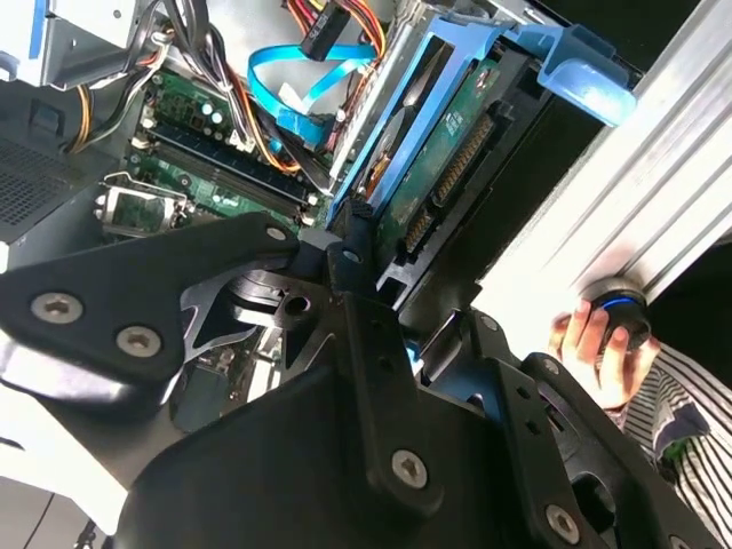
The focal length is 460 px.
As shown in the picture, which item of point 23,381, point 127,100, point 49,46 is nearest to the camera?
point 23,381

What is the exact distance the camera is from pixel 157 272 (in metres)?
0.081

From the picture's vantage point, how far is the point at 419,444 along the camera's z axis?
0.222 feet

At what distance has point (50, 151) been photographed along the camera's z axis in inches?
14.32

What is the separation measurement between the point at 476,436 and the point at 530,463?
12mm

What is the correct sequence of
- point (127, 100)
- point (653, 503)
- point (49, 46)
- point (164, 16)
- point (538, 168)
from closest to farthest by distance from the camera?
point (653, 503), point (538, 168), point (49, 46), point (164, 16), point (127, 100)

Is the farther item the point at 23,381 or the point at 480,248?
the point at 480,248

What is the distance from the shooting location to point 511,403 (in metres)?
0.088

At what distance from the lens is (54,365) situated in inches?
2.39

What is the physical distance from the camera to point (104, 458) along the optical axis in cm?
6.0

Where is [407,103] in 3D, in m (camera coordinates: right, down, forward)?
(0.017, -0.066, 0.178)

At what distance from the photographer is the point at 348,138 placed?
0.251 metres

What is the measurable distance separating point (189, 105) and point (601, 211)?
38.6 centimetres

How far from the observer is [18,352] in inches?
2.37

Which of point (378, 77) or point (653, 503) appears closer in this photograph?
point (653, 503)

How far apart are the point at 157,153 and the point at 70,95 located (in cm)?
8.2

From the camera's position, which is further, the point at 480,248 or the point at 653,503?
the point at 480,248

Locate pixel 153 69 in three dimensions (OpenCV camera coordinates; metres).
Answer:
(-0.158, -0.153, 0.338)

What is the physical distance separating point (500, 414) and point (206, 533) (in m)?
0.055

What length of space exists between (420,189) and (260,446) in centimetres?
9.0

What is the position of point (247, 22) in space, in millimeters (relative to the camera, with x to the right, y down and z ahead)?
(-90, -194, 349)

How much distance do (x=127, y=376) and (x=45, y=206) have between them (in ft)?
1.042

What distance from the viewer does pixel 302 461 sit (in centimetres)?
6.5
